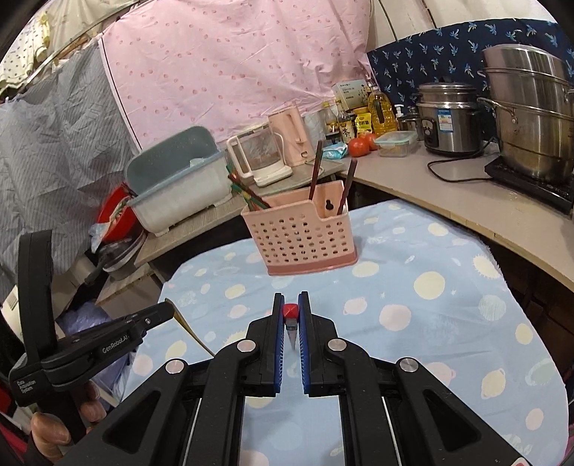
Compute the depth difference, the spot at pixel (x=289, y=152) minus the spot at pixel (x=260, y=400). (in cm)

66.1 cm

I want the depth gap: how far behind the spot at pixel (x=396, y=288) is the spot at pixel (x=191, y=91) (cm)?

48.5 cm

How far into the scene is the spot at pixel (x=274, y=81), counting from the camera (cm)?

92.0 cm

